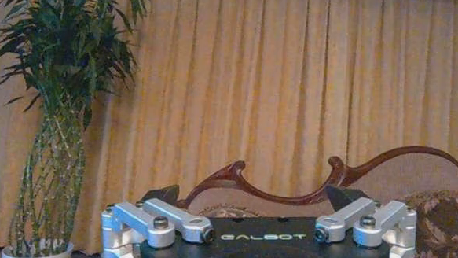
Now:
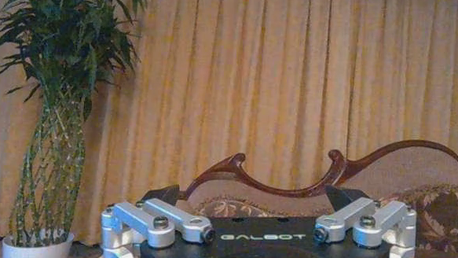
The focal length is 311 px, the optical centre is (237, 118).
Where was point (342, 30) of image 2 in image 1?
[341, 37]
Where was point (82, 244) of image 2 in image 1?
[82, 253]
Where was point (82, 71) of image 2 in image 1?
[81, 80]
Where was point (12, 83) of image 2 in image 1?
[12, 93]
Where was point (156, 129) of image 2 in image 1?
[156, 137]
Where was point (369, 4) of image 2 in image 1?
[367, 11]
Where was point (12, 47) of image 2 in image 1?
[13, 57]
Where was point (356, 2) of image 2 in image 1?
[354, 9]
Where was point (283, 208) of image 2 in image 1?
[284, 216]
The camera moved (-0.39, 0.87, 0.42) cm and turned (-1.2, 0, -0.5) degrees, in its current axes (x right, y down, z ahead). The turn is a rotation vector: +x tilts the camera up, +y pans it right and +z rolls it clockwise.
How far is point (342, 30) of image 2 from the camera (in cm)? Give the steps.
In image 1: (341, 37)
Lens distortion: small
With the camera's turn undone = (341, 37) rotated by (1.2, 0, 0.5) degrees = (342, 31)
Parallax in y = 31 − 30 = 1 px, too small to triangulate
Estimated depth ≈ 234.1 cm
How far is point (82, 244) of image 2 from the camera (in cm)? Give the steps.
In image 1: (82, 253)
Lens distortion: small
With the camera's turn undone = (82, 253) rotated by (1.2, 0, 0.5) degrees = (82, 244)
Parallax in x = 82 − 82 = 0 px, too small to triangulate
Estimated depth ≈ 236.1 cm
